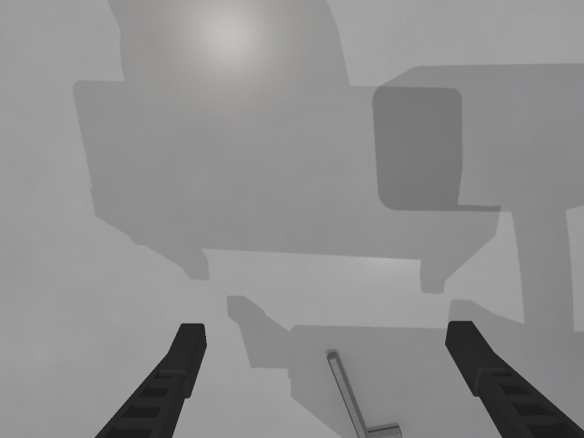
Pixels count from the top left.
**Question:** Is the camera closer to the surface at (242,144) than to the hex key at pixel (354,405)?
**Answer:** yes

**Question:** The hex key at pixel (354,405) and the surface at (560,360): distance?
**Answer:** approximately 9.2 cm

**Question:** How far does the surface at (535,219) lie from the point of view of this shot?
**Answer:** approximately 14.5 cm

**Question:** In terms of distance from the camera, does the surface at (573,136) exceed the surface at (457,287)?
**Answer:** no

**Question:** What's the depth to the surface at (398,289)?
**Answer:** approximately 16.0 cm

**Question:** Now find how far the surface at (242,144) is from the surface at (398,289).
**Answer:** approximately 8.8 cm

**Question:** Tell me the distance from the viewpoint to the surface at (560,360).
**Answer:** approximately 16.4 cm

